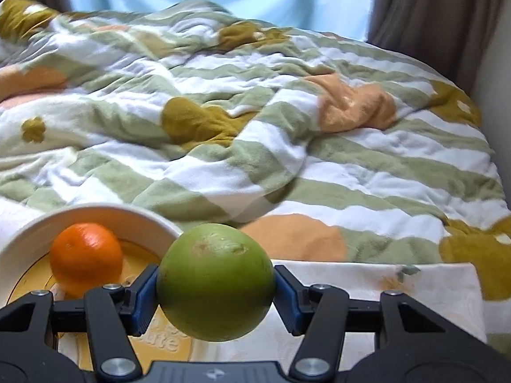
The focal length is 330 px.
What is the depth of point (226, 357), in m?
0.21
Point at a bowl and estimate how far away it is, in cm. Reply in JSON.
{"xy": [19, 269], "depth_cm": 24.1}
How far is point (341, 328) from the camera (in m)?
0.07
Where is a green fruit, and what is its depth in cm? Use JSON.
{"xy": [215, 275], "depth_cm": 11.1}
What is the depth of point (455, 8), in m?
0.77
